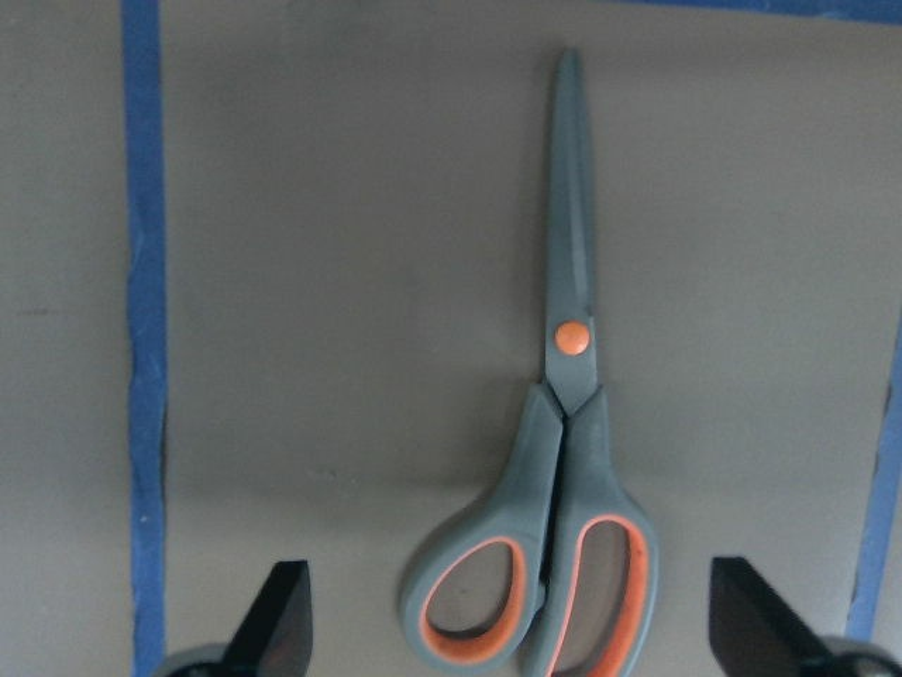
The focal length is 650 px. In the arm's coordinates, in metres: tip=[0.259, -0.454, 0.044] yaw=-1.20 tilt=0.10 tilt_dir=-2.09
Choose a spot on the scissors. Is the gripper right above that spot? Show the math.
Scissors: at (564, 464)
Where the gripper would land: (487, 505)
Offset right in the image ≈ 0.024 m
Offset up in the image ≈ 0.011 m
Image right, in the arm's axes = (cos(yaw), sin(yaw)) = (cos(-1.20), sin(-1.20)) = (0.362, -0.932)
Image up, in the arm's axes = (-sin(yaw), cos(yaw)) = (0.932, 0.362)
Move = offset right × image right + offset up × image up = 0.024 × (0.362, -0.932) + 0.011 × (0.932, 0.362) = (0.019, -0.018) m
Goal = tip + move = (0.259, -0.454) + (0.019, -0.018) = (0.278, -0.472) m
Length of the move = √(0.019² + (-0.018)²) = 0.026 m
Lined up (within 0.02 m)? 0.026 ≥ 0.02, so no
